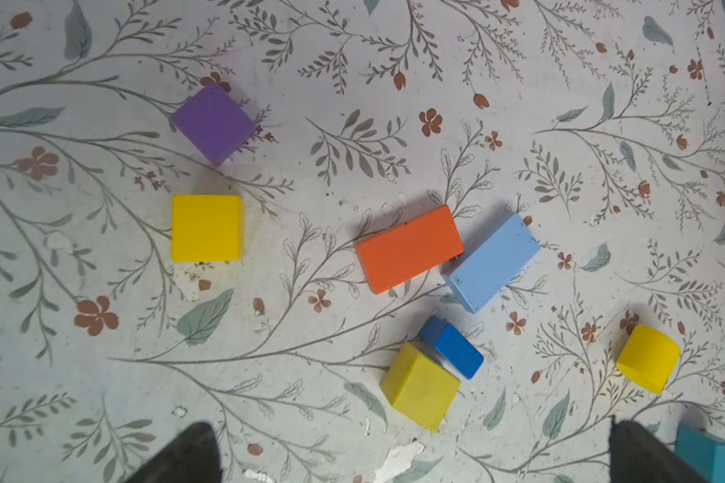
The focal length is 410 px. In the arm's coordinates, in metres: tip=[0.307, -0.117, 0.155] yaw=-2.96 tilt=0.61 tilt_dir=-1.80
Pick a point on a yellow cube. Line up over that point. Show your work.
Yellow cube: at (418, 386)
Spot straight below the gripper: (343, 327)
Gap right in the image ≈ 0.037 m
Gap up in the image ≈ -0.027 m
Image right, in the arm's axes = (cos(yaw), sin(yaw)) = (cos(-2.96), sin(-2.96)) = (-0.984, -0.181)
Image up, in the arm's axes = (-sin(yaw), cos(yaw)) = (0.181, -0.984)
Move = gap right × image right + gap up × image up = 0.037 × (-0.984, -0.181) + (-0.027) × (0.181, -0.984) = (-0.041, 0.020) m
Target = tip + move = (0.307, -0.117) + (-0.041, 0.020) = (0.266, -0.097) m
Length of the move = √((-0.041)² + 0.020²) = 0.046 m
Already lined up (within 0.02 m)? 0.046 ≥ 0.02, so no
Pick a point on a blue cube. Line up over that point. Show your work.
Blue cube: at (714, 455)
Spot straight below the gripper: (343, 327)
Gap right in the image ≈ 0.245 m
Gap up in the image ≈ -0.090 m
Image right, in the arm's axes = (cos(yaw), sin(yaw)) = (cos(-2.96), sin(-2.96)) = (-0.984, -0.181)
Image up, in the arm's axes = (-sin(yaw), cos(yaw)) = (0.181, -0.984)
Move = gap right × image right + gap up × image up = 0.245 × (-0.984, -0.181) + (-0.090) × (0.181, -0.984) = (-0.257, 0.044) m
Target = tip + move = (0.307, -0.117) + (-0.257, 0.044) = (0.050, -0.073) m
Length of the move = √((-0.257)² + 0.044²) = 0.261 m
Already lined up (within 0.02 m)? 0.261 ≥ 0.02, so no
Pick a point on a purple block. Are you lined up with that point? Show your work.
Purple block: at (213, 119)
Spot straight below the gripper: (343, 327)
Gap right in the image ≈ -0.070 m
Gap up in the image ≈ 0.106 m
Image right, in the arm's axes = (cos(yaw), sin(yaw)) = (cos(-2.96), sin(-2.96)) = (-0.984, -0.181)
Image up, in the arm's axes = (-sin(yaw), cos(yaw)) = (0.181, -0.984)
Move = gap right × image right + gap up × image up = -0.070 × (-0.984, -0.181) + 0.106 × (0.181, -0.984) = (0.088, -0.092) m
Target = tip + move = (0.307, -0.117) + (0.088, -0.092) = (0.395, -0.209) m
Length of the move = √(0.088² + (-0.092)²) = 0.127 m
Lined up (within 0.02 m)? 0.127 ≥ 0.02, so no
